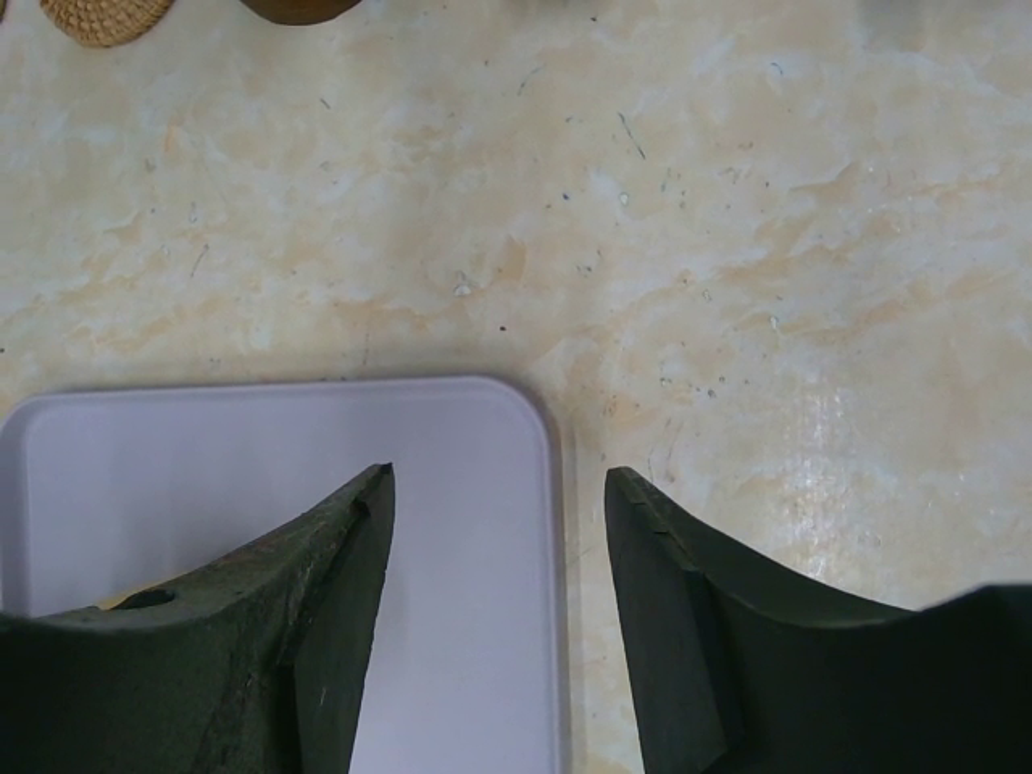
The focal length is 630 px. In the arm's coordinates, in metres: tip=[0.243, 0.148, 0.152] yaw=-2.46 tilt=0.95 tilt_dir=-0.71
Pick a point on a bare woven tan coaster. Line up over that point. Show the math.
Bare woven tan coaster: at (102, 33)
Spot straight below the gripper: (578, 453)
Gap right in the picture ≈ -0.255 m
Gap up in the picture ≈ 0.221 m
Picture right, in the arm's axes = (cos(yaw), sin(yaw)) = (cos(-2.46), sin(-2.46)) = (-0.777, -0.630)
Picture up, in the arm's axes = (-sin(yaw), cos(yaw)) = (0.630, -0.777)
Move = gap right × picture right + gap up × picture up = -0.255 × (-0.777, -0.630) + 0.221 × (0.630, -0.777) = (0.337, -0.011) m
New position = tip + move = (0.243, 0.148) + (0.337, -0.011) = (0.580, 0.137) m
Length of the move = √(0.337² + (-0.011)²) = 0.337 m
Lined up before moving (within 0.02 m)? 0.337 ≥ 0.02, so no
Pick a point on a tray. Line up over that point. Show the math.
Tray: at (131, 487)
Spot straight below the gripper: (578, 453)
Gap right in the picture ≈ -0.240 m
Gap up in the picture ≈ -0.023 m
Picture right, in the arm's axes = (cos(yaw), sin(yaw)) = (cos(-2.46), sin(-2.46)) = (-0.777, -0.630)
Picture up, in the arm's axes = (-sin(yaw), cos(yaw)) = (0.630, -0.777)
Move = gap right × picture right + gap up × picture up = -0.240 × (-0.777, -0.630) + (-0.023) × (0.630, -0.777) = (0.172, 0.169) m
New position = tip + move = (0.243, 0.148) + (0.172, 0.169) = (0.415, 0.317) m
Length of the move = √(0.172² + 0.169²) = 0.241 m
Lined up before moving (within 0.02 m)? 0.241 ≥ 0.02, so no
